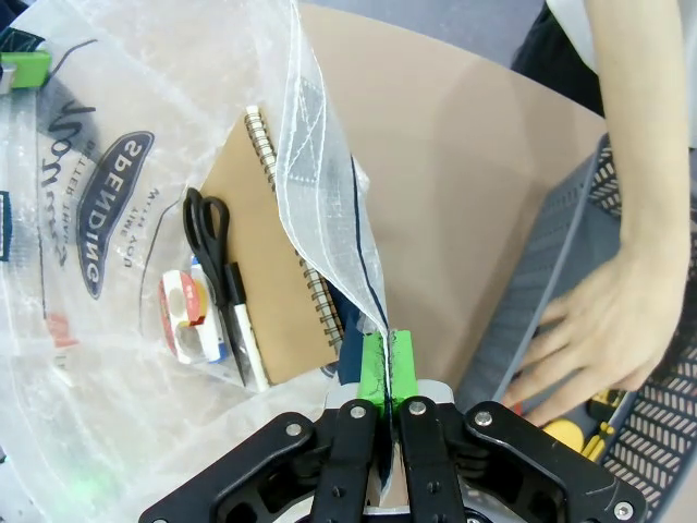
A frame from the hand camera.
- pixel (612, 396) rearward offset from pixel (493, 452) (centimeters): 22.8
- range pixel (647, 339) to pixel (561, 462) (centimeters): 18.1
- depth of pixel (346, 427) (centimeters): 9.5
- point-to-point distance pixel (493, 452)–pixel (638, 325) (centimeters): 18.0
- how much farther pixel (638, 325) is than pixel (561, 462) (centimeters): 12.3
